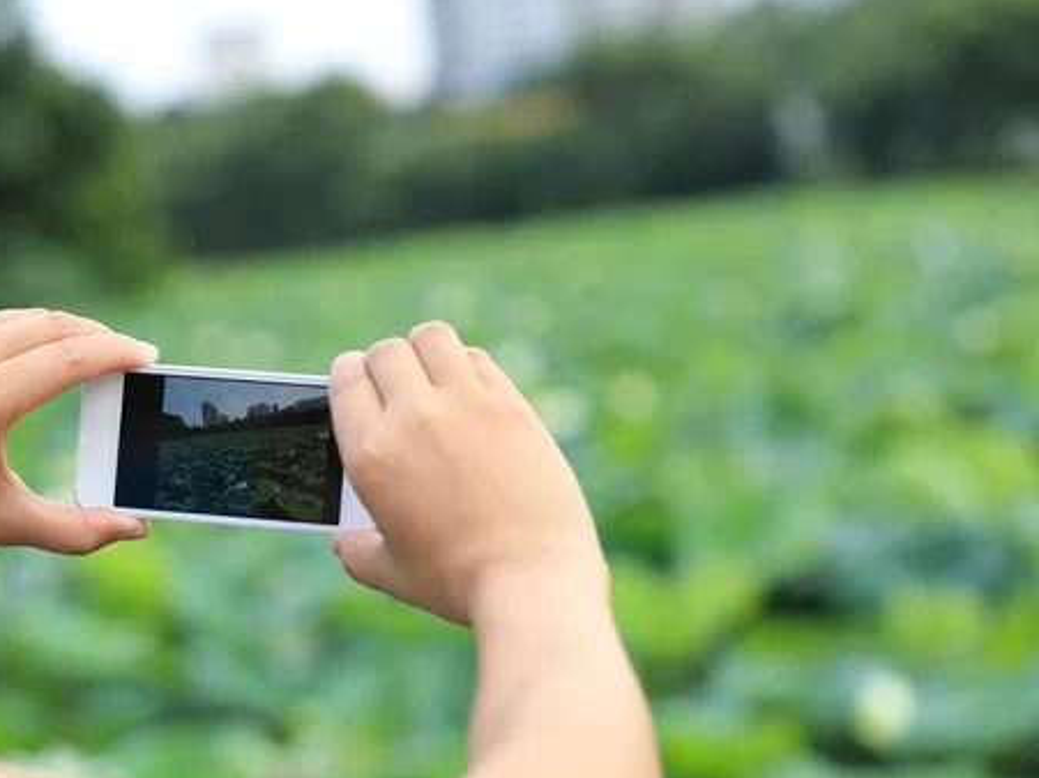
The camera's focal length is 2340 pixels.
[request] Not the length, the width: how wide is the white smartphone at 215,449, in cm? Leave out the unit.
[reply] 6.3
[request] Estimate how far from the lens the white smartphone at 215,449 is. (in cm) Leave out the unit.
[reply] 97.1
